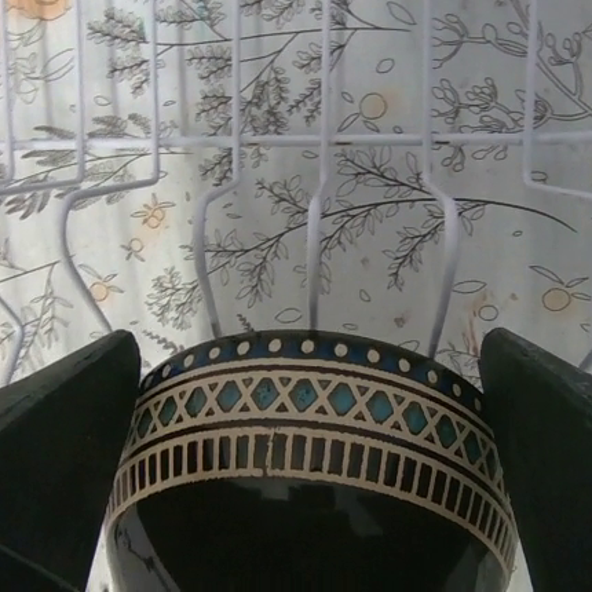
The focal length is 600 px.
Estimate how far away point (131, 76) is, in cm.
22.7
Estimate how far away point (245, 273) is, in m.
0.23
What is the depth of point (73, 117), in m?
0.24
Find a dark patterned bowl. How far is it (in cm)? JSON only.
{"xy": [307, 481], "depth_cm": 10.7}
